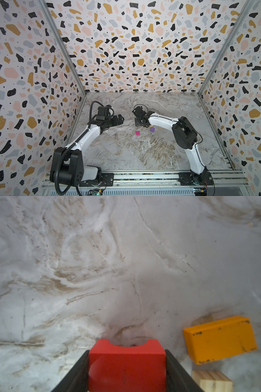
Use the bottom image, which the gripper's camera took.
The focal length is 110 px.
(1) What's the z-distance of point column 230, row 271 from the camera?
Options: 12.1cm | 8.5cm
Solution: 12.1cm
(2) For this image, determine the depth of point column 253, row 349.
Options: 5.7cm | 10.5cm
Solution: 10.5cm
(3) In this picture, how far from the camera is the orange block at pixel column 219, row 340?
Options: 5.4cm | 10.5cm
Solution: 10.5cm
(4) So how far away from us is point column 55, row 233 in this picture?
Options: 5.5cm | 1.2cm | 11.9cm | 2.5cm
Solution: 11.9cm
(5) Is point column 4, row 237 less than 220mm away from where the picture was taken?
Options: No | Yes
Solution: Yes
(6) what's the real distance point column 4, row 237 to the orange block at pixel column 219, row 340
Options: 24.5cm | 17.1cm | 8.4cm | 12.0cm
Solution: 24.5cm
